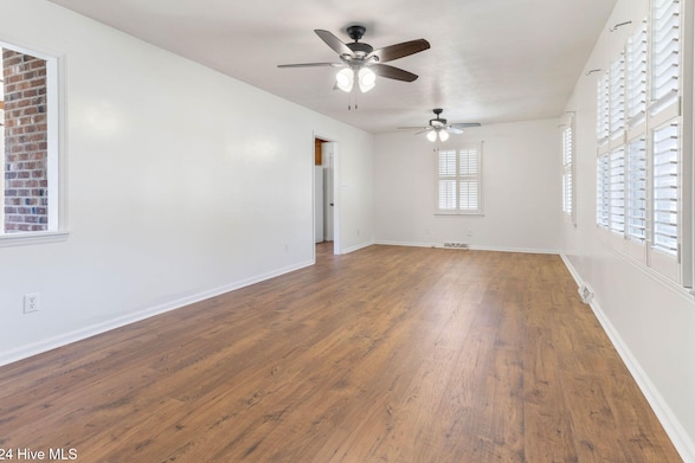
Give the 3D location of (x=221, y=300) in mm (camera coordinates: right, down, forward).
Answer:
(-1379, 753, 4161)

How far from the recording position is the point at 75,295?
9.83 feet

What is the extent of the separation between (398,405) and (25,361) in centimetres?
256

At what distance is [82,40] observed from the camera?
117 inches

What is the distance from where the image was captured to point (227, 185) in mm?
4496

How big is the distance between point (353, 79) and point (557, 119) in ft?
17.5

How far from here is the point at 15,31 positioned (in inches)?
102

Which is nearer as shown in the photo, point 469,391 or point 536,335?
point 469,391

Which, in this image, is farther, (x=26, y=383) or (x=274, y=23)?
(x=274, y=23)

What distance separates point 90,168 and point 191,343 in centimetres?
164

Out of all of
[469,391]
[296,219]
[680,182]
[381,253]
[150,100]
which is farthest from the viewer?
[381,253]

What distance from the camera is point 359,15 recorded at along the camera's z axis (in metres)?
2.96

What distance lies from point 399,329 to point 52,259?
2757 millimetres

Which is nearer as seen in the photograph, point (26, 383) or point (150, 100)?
point (26, 383)

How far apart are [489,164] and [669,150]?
625 centimetres

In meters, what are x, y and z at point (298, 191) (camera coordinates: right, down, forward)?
(-0.76, -0.63, 5.91)

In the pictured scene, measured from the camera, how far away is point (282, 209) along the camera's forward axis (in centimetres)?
550

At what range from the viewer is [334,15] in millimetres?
2957

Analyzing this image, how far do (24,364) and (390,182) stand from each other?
7128mm

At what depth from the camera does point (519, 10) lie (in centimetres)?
288

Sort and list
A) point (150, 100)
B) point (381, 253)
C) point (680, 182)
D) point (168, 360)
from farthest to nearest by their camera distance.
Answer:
point (381, 253)
point (150, 100)
point (168, 360)
point (680, 182)

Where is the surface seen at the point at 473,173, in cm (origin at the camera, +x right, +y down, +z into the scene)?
(262, -121, 785)

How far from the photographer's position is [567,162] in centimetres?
569
